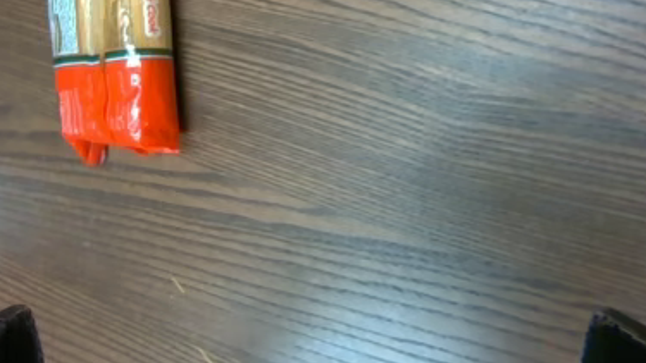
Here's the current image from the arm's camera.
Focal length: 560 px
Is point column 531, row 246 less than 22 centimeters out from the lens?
nope
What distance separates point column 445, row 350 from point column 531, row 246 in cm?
7.9 centimeters
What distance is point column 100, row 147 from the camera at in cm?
37.0 centimeters from the camera.
